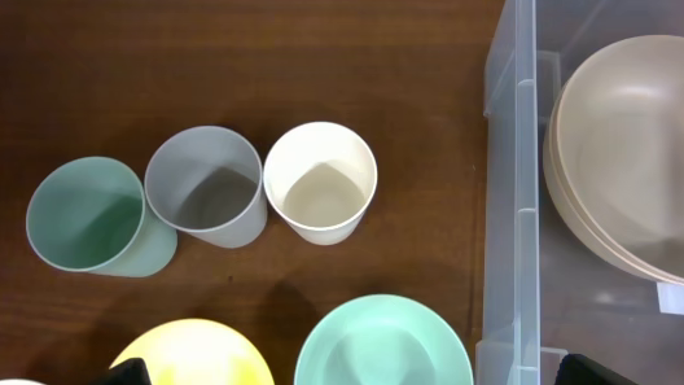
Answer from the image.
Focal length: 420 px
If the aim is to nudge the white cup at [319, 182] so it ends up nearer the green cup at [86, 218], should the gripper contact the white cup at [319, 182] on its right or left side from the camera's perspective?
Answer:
Right
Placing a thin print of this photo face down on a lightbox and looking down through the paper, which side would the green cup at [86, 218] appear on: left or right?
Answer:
Right
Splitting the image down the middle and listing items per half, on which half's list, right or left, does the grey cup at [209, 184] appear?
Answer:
Left
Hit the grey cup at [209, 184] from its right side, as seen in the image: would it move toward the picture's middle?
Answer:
No
